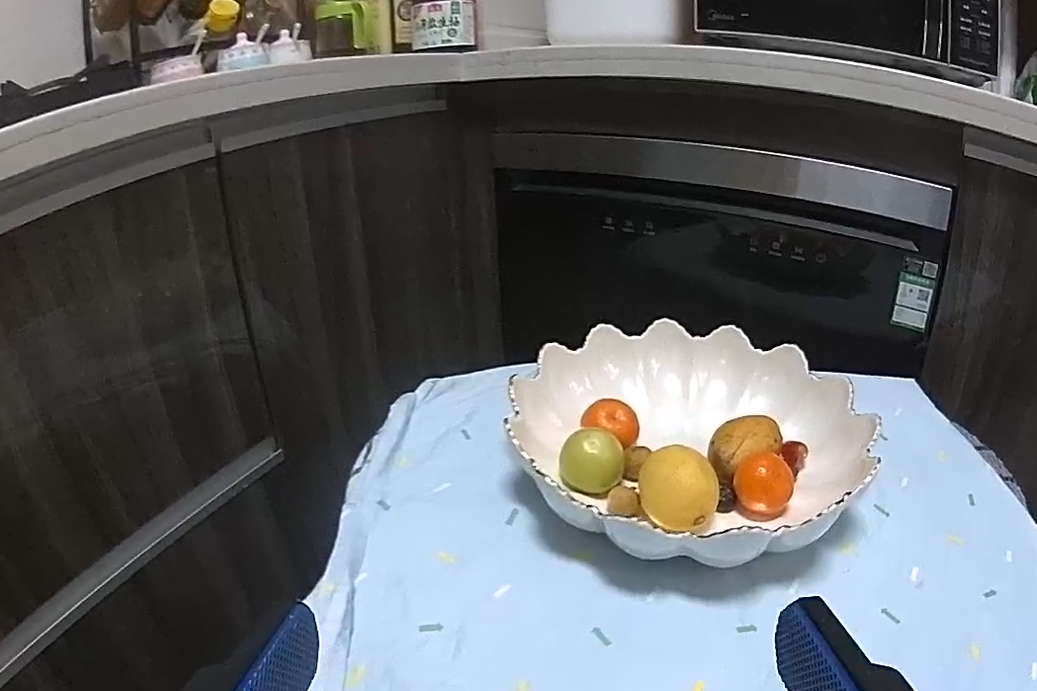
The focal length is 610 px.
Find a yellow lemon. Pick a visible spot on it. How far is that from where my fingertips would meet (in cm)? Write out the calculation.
Where the fingertips would meet: at (545, 592), depth ≈ 13.1 cm
Yellow lemon: at (678, 487), depth ≈ 38.5 cm
Forward = object depth - fingertip depth = 38.5 - 13.1 = 25.4 cm
Right of the fingertips ≈ 8.6 cm
Down from the fingertips ≈ 0.0 cm
Total distance = √(forward² + right² + down²) = √(25.4² + 8.6² + 0.0²) = 26.8 cm
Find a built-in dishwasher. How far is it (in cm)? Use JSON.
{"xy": [713, 258], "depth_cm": 70.3}
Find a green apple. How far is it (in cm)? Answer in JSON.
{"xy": [591, 461], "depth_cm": 42.9}
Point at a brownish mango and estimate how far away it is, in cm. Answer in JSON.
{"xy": [744, 443], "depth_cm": 44.6}
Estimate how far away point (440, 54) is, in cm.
64.8
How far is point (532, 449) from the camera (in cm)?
43.8
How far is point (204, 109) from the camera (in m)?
0.41
